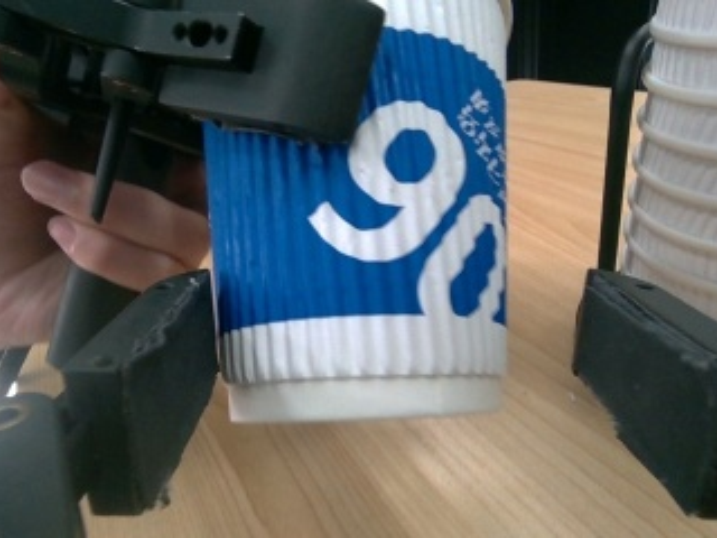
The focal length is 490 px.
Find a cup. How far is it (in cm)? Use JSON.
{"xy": [359, 227], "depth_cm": 8.8}
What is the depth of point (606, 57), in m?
1.337
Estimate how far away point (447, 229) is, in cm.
9.0
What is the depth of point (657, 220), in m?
0.160
